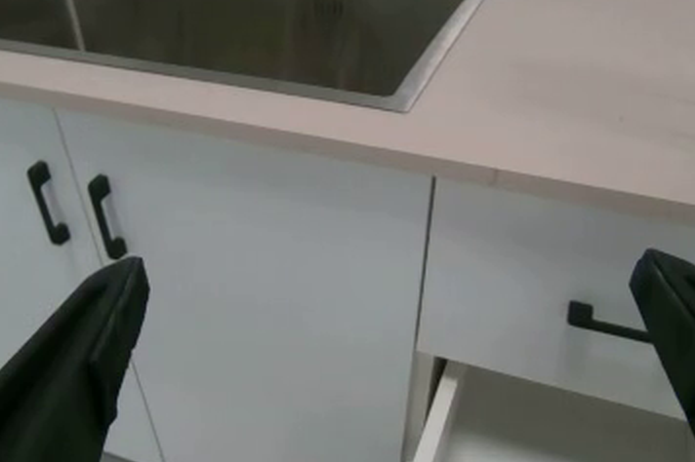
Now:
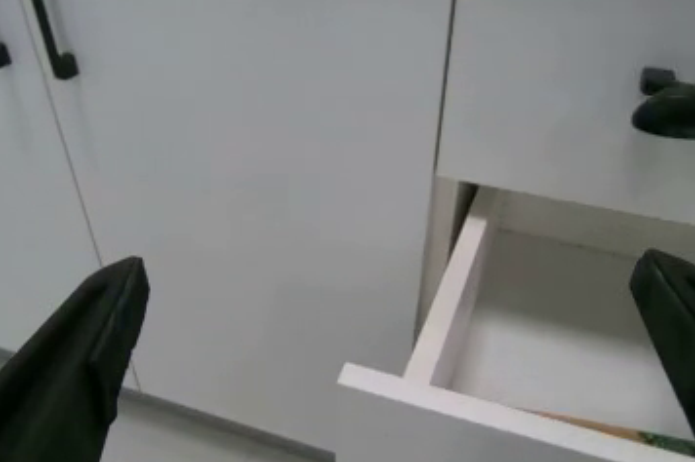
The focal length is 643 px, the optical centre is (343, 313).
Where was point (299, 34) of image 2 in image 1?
[309, 249]
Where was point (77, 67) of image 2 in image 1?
[126, 248]
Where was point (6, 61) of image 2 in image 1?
[67, 237]
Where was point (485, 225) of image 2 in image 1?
[455, 386]
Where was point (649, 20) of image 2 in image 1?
[575, 272]
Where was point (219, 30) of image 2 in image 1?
[244, 239]
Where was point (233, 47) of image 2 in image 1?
[255, 251]
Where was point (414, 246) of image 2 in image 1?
[400, 395]
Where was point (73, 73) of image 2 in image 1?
[123, 254]
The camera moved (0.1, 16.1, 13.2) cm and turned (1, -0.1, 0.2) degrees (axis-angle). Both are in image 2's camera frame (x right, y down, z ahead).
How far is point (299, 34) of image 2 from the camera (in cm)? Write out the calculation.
Match in image 1: (309, 249)
Lens distortion: small
With the camera's turn undone = (309, 249) rotated by (-1, 0.1, -0.2) degrees = (310, 260)
Disparity in y = 260 − 34 = 226 px
Pixels from centre = 260 − 313 = -53 px
Depth = (focal length × move down − pixels from centre × move ahead) ÷ disparity = (643 × 16.1 − (-53) × 13.2) ÷ 226 = (10352.3 − (-699.6)) ÷ 226 = 11051.9 ÷ 226 = 48.9 cm
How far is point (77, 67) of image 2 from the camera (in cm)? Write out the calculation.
Match in image 1: (126, 248)
Lens distortion: small
With the camera's turn undone = (126, 248) rotated by (-1, 0.1, -0.2) degrees = (127, 260)
Disparity in y = 260 − 67 = 193 px
Pixels from centre = 260 − 313 = -53 px
Depth = (focal length × move down − pixels from centre × move ahead) ÷ disparity = (643 × 16.1 − (-53) × 13.2) ÷ 193 = (10352.3 − (-699.6)) ÷ 193 = 11051.9 ÷ 193 = 57.3 cm
